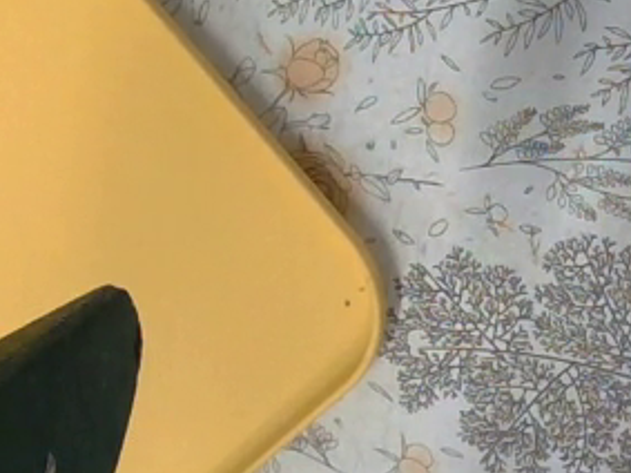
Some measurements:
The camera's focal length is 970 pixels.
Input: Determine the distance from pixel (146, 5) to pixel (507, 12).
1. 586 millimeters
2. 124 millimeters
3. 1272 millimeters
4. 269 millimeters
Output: 2
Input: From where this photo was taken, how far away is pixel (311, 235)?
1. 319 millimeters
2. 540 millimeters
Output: 1
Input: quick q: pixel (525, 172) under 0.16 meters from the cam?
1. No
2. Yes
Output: 1
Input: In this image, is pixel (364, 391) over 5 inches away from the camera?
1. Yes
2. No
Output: 1
